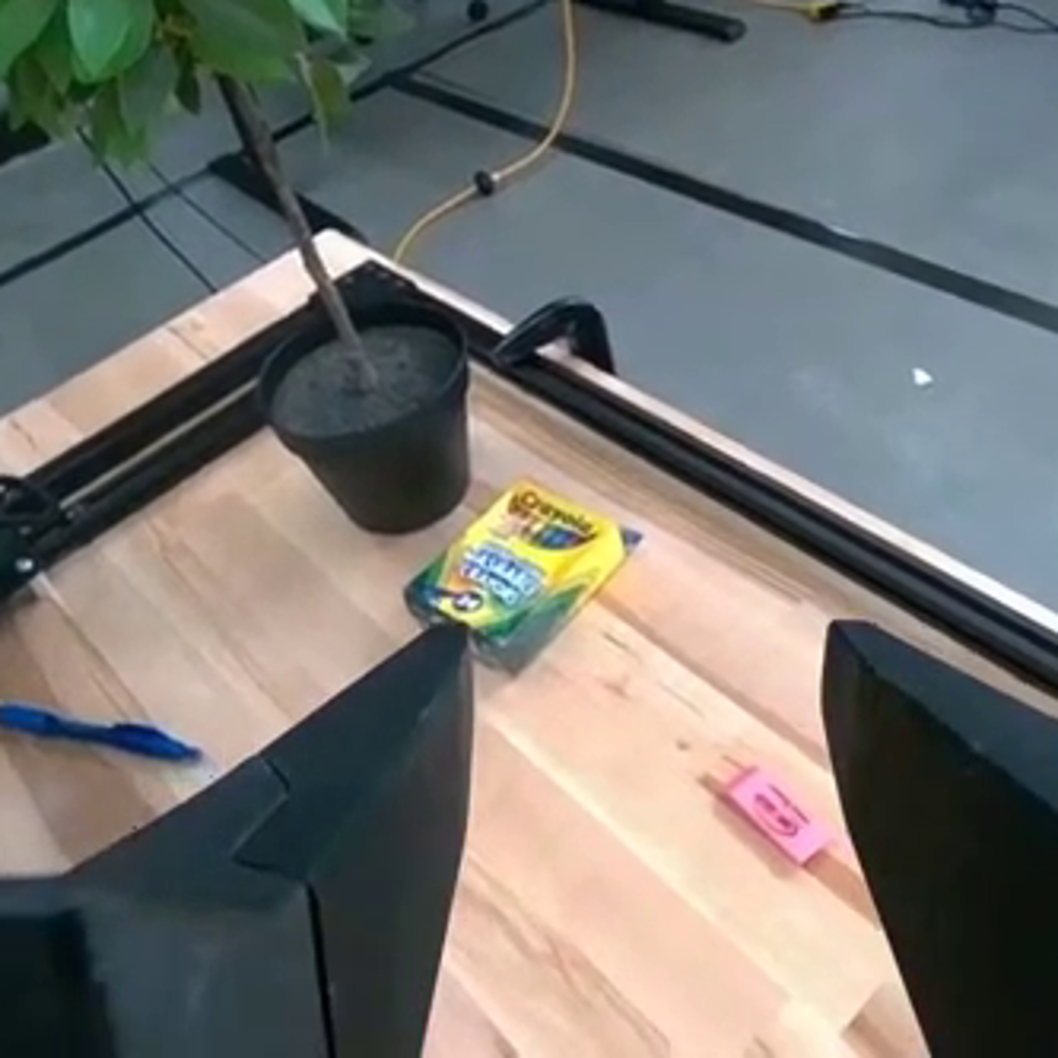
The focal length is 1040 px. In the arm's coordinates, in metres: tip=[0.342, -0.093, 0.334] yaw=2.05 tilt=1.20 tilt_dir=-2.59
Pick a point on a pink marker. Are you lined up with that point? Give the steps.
Pink marker: pixel (757, 799)
Going straight down, the gripper lands: below the image
Error right in the image ≈ 0.013 m
Error up in the image ≈ 0.180 m
Image right, in the arm's axes = (cos(yaw), sin(yaw)) = (cos(2.05), sin(2.05)) = (-0.461, 0.887)
Image up, in the arm's axes = (-sin(yaw), cos(yaw)) = (-0.887, -0.461)
Move = error right × image right + error up × image up = 0.013 × (-0.461, 0.887) + 0.180 × (-0.887, -0.461) = (-0.166, -0.071) m
Target = tip + move = (0.342, -0.093) + (-0.166, -0.071) = (0.176, -0.164) m
Length of the move = √((-0.166)² + (-0.071)²) = 0.181 m
Lined up (within 0.02 m)? 0.181 ≥ 0.02, so no
